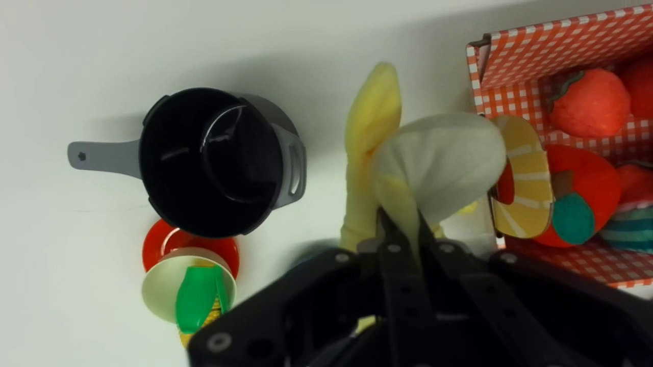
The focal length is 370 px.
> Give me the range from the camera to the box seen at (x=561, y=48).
approximately 0.267 m
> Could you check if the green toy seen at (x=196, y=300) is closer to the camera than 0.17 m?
nope
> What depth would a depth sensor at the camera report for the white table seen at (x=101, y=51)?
approximately 0.359 m
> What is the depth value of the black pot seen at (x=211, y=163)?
approximately 0.358 m
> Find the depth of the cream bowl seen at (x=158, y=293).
approximately 0.338 m
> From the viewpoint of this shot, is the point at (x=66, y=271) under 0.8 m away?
yep
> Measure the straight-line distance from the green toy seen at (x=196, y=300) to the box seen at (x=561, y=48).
approximately 0.350 m
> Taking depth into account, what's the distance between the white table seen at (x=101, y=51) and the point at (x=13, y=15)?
approximately 0.092 m
